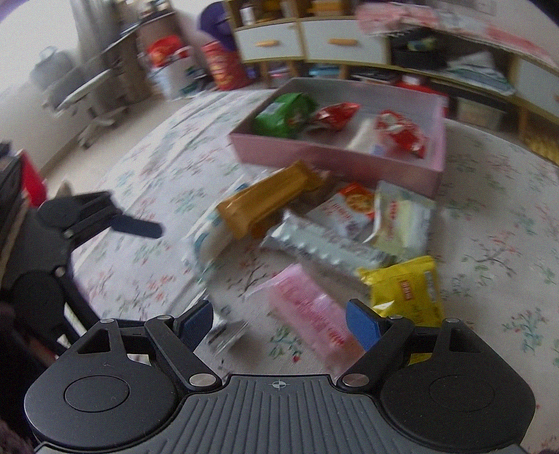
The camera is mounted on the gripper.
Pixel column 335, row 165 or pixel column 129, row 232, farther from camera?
pixel column 335, row 165
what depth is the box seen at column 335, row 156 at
0.259 metres
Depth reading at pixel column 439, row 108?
0.284 metres
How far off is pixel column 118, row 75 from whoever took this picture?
1.834 metres
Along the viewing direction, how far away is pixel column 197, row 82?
1.557 metres
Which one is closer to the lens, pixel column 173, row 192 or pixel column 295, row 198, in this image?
pixel column 295, row 198
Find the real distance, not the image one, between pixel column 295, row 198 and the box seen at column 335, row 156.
0.064 metres
